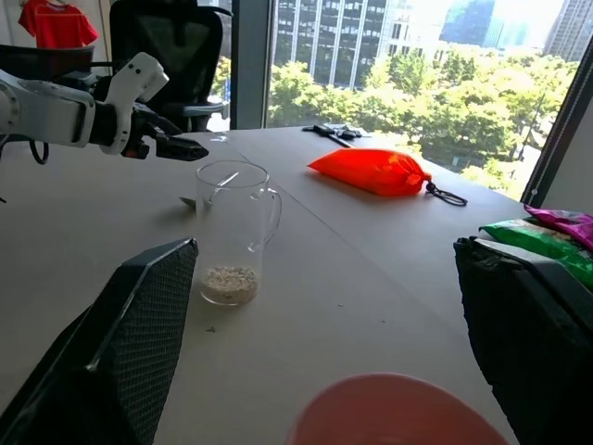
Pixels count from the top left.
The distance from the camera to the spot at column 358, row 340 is 0.334 metres.
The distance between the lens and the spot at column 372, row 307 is 0.375 metres.
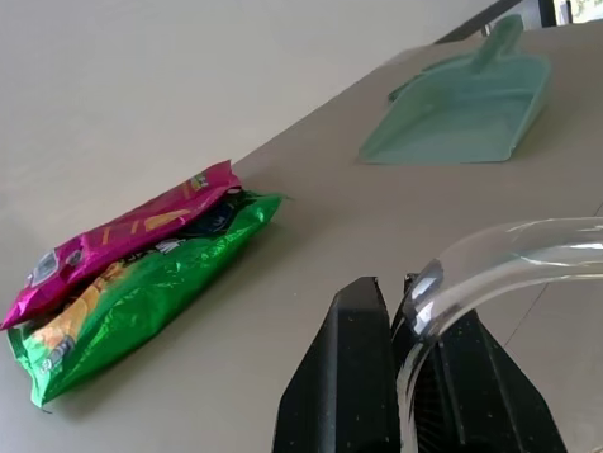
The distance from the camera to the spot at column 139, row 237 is 0.364 metres.
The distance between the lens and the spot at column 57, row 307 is 0.372 metres.
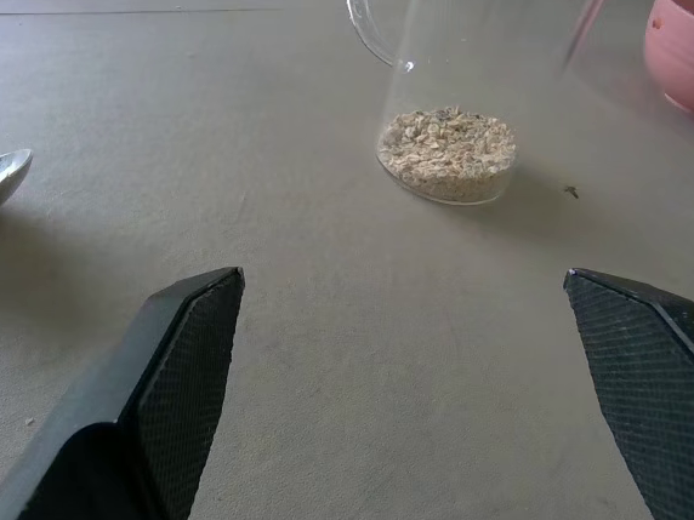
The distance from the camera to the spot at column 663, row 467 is 0.069 metres.
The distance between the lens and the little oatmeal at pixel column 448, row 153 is 0.214 metres.
